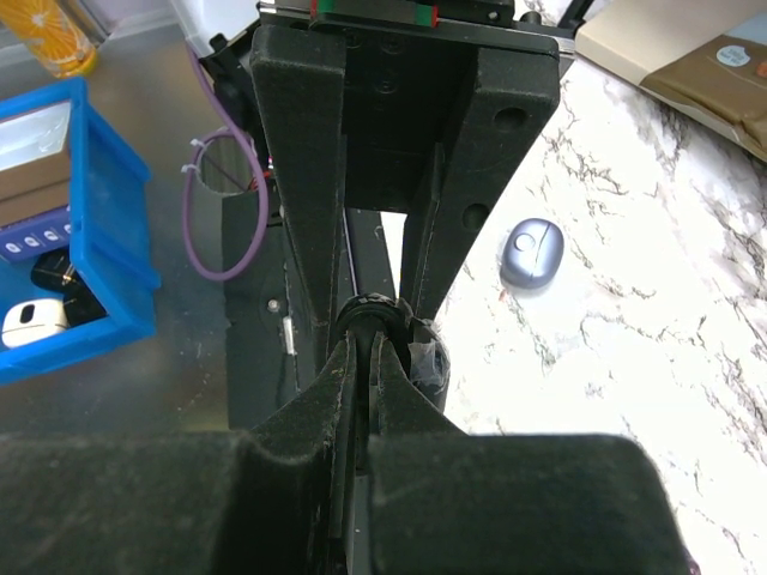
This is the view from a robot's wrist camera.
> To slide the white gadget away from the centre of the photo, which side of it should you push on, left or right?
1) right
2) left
1
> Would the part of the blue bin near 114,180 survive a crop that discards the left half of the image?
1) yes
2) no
2
